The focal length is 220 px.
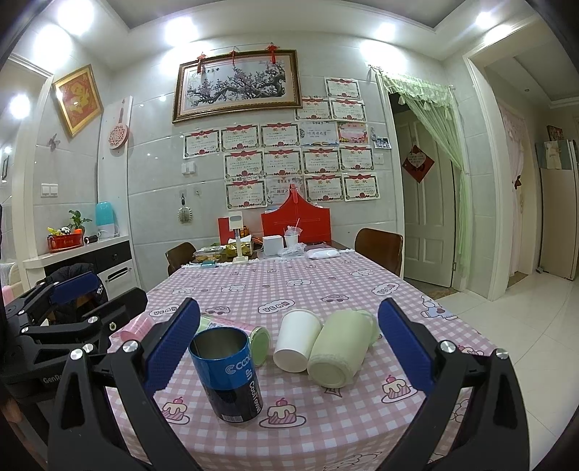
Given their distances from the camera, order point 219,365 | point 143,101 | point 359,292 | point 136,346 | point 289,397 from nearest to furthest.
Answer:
point 136,346 < point 219,365 < point 289,397 < point 359,292 < point 143,101

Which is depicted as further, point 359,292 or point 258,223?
point 258,223

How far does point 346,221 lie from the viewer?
155.2 centimetres

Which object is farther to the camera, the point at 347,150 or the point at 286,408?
the point at 347,150

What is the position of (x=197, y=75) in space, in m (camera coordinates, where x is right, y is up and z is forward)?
(-0.698, 1.255, 1.299)

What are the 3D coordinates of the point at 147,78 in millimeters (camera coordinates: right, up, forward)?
(-1195, 1353, 1257)

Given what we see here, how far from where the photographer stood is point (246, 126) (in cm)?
141.1

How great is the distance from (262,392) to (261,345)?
0.251 ft

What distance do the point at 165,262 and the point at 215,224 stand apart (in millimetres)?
495

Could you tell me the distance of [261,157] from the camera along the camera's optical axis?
57.09 inches

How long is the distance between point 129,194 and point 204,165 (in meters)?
0.668

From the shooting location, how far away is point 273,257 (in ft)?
3.465

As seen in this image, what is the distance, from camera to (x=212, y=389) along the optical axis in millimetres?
181

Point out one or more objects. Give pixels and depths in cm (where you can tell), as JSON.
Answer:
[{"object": "potted plant", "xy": [75, 219]}, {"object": "side counter", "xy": [77, 249]}, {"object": "teal humidifier", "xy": [106, 216], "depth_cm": 125.8}, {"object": "framed blossom painting", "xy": [237, 84], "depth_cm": 134.4}]

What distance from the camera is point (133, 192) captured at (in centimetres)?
139.5

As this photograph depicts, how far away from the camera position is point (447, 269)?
6.292 feet

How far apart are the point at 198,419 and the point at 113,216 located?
1.739 meters

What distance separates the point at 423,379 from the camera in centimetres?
6.2
